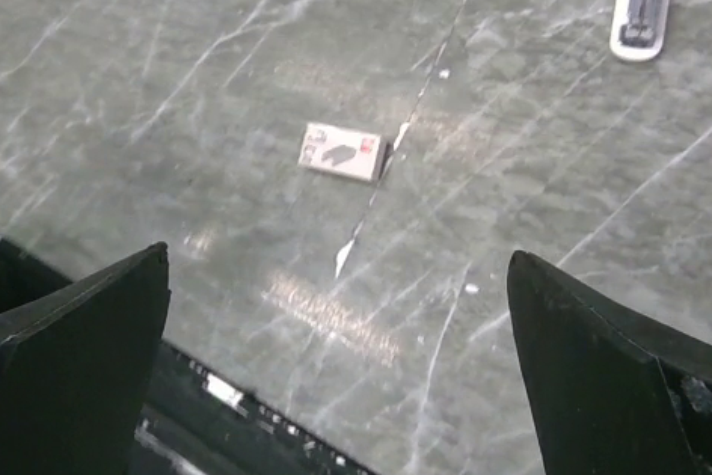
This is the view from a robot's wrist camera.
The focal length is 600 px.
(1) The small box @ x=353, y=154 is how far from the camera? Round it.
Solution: 39 cm
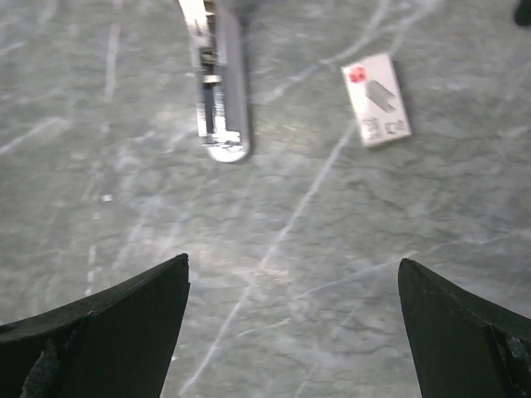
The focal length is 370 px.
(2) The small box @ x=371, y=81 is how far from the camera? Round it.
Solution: 23 cm
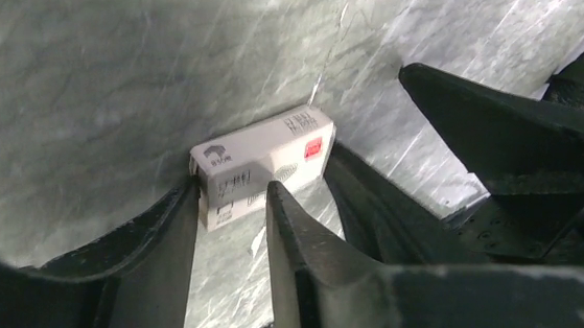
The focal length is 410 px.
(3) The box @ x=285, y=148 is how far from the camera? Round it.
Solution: 15 cm
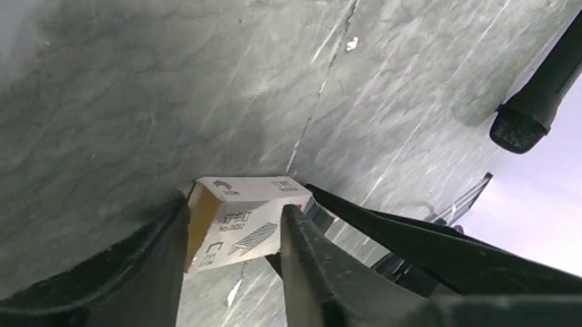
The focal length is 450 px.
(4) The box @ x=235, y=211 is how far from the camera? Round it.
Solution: 15 cm
